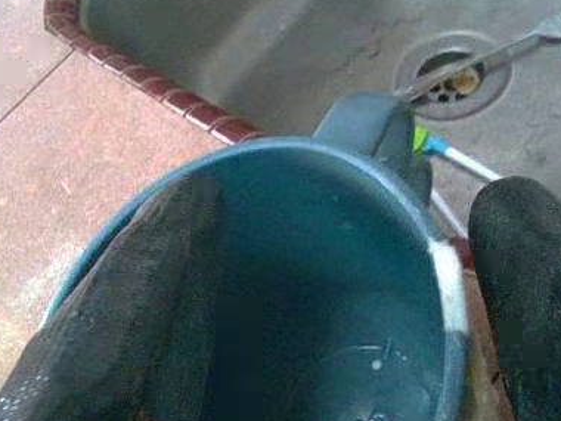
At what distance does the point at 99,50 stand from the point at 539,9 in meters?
0.316

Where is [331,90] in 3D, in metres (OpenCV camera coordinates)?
(0.041, -0.096, 0.470)

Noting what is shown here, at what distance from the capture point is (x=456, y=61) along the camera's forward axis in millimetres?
439

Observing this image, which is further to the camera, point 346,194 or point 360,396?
point 360,396

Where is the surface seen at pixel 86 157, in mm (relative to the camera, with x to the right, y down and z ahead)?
(-95, -26, 293)

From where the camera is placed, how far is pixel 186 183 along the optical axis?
93mm

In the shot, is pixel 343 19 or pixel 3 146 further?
pixel 343 19

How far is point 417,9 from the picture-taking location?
0.483 m

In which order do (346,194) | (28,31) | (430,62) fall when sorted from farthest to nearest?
1. (430,62)
2. (28,31)
3. (346,194)

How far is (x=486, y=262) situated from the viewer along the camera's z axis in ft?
0.301

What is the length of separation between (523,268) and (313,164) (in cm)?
5.5

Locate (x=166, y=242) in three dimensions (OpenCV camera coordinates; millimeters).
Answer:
(-14, 4, 76)

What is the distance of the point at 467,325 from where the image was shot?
0.081 meters

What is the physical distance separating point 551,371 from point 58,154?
0.910ft

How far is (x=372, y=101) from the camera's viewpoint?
0.148 m

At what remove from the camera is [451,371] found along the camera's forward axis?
77 millimetres

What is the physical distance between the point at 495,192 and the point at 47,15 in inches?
14.00

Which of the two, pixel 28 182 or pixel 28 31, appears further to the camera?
pixel 28 31

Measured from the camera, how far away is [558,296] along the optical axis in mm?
68

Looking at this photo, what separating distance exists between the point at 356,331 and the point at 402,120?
0.187 feet

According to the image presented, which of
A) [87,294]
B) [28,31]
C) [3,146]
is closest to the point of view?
[87,294]

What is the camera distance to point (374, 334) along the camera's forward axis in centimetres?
15.6

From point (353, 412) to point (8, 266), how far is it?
7.43 inches
